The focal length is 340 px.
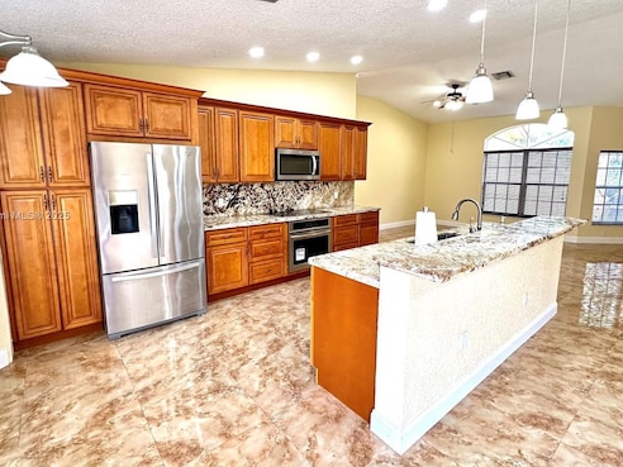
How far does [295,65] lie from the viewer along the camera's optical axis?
4.20 m

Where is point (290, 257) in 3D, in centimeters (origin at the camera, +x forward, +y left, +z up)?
(439, 27, -30)

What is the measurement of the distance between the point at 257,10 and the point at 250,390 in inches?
111

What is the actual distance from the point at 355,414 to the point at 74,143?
294cm

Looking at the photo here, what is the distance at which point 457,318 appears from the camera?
209cm

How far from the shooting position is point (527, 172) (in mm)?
7436

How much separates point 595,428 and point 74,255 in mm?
3893

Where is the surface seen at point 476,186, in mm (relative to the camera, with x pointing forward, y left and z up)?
(8143, -4025, 1163)

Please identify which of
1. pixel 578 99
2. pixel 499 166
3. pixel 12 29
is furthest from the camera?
pixel 499 166

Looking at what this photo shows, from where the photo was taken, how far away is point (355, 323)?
2.04 m

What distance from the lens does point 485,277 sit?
2.26 metres

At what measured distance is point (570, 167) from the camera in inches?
267

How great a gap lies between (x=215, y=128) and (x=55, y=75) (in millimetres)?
2370

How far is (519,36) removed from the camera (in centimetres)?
364

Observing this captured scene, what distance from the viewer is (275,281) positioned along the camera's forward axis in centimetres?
441

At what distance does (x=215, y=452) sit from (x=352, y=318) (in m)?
1.02

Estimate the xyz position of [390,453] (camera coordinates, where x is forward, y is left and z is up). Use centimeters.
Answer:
(187, -42, -117)

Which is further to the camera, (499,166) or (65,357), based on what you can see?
(499,166)

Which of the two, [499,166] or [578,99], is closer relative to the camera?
[578,99]

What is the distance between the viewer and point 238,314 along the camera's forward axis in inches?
141

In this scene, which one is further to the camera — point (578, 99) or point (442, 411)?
point (578, 99)

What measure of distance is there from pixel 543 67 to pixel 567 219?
9.78ft

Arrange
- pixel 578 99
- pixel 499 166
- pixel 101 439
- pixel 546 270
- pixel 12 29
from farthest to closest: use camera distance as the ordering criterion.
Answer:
pixel 499 166 → pixel 578 99 → pixel 546 270 → pixel 12 29 → pixel 101 439
